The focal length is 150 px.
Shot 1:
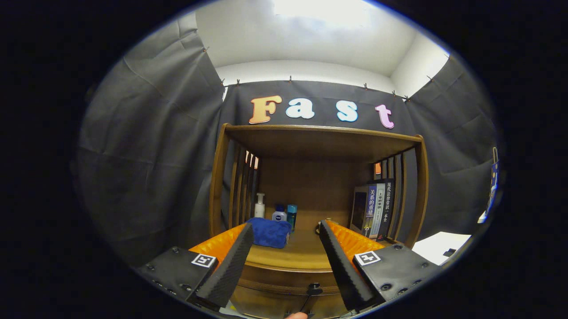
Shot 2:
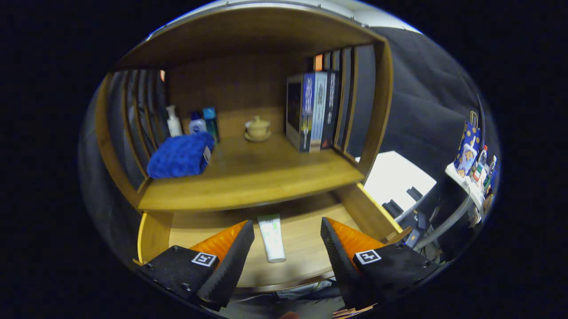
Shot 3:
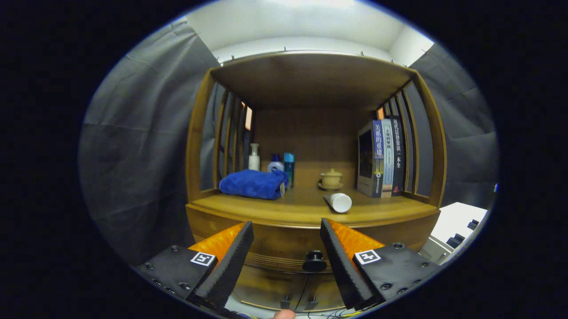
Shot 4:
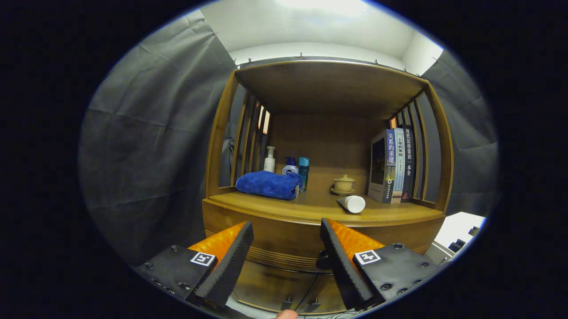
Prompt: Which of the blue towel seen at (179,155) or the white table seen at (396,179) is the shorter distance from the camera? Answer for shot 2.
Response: blue towel

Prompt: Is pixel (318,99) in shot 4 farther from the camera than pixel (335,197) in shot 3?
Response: yes

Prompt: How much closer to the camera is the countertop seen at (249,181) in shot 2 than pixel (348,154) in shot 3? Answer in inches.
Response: 10.3

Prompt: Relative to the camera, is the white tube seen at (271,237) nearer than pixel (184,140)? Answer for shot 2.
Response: yes

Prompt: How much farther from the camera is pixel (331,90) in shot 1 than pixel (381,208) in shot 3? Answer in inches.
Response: 37.2

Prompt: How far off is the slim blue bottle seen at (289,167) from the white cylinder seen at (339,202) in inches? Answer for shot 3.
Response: 12.5

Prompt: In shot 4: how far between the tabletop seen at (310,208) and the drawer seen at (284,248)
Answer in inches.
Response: 4.5

